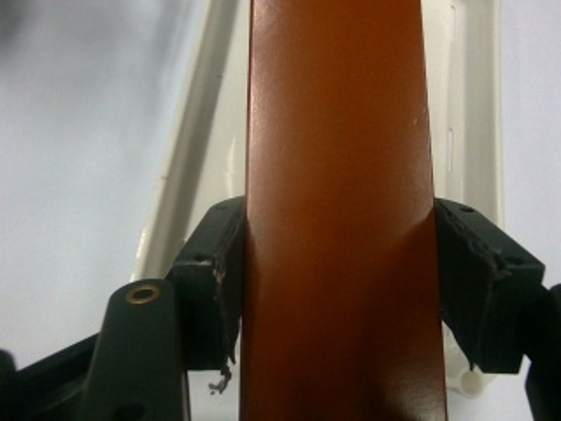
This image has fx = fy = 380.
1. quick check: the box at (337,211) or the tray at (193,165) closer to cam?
the box
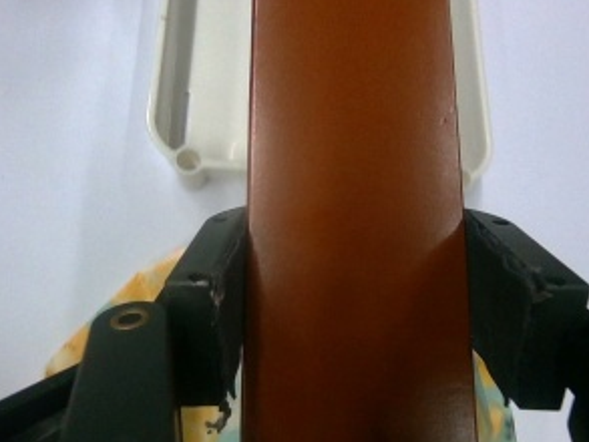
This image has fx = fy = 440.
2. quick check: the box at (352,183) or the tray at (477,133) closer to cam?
the box
